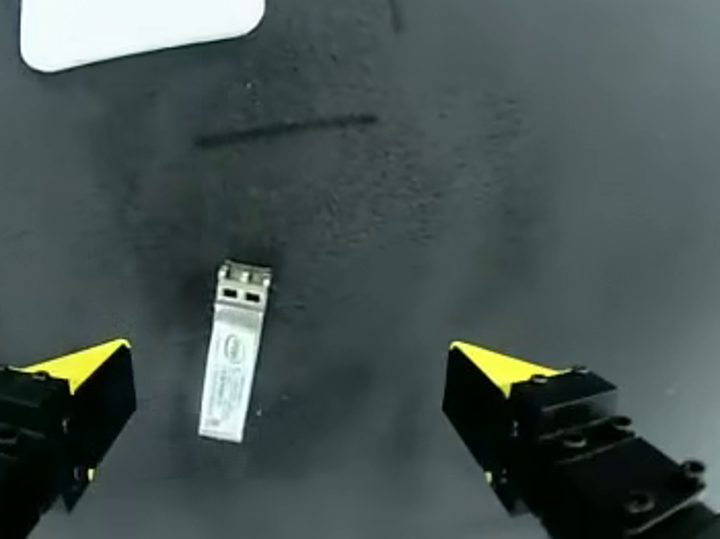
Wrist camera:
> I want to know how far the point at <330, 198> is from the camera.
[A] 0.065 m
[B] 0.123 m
[B] 0.123 m
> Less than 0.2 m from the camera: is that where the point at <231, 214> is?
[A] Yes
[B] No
[A] Yes
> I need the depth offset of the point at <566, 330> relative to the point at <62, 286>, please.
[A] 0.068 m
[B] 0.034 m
[B] 0.034 m
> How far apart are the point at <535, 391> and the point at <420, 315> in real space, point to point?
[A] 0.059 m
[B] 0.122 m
[A] 0.059 m
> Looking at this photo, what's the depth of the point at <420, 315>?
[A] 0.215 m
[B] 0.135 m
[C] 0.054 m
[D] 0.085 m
[B] 0.135 m
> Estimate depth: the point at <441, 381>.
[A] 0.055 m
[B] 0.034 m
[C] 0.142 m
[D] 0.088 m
[C] 0.142 m
